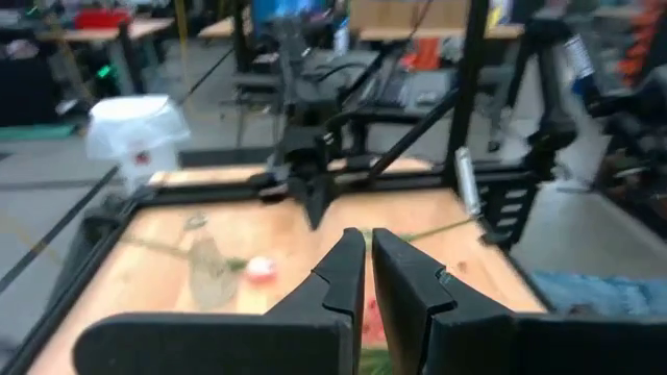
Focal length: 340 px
> Could you estimate how far the spot at (595, 223) is from the camera? No need to be exact. Spell it out.
Two hundred seven centimetres
> which one closer to camera, the spot at (69, 149) or the spot at (479, 266)?
The spot at (479, 266)
> distance from camera to the spot at (617, 210)? No need to be exact. Spell it out.
Two hundred nineteen centimetres
> Find the depth of the spot at (182, 155). No need to be exact. Spell it out.
Two hundred eighty-five centimetres
> nearer the camera? the spot at (182, 161) or the spot at (387, 84)
The spot at (387, 84)
> Next, the distance between the spot at (617, 210) and the spot at (69, 149). No need to be exact. Spell it out.
Four hundred forty-one centimetres
> What is the distance between the spot at (182, 161) and the spot at (387, 84), measured point to point? No need to be exact. Spell it out.
Two hundred five centimetres
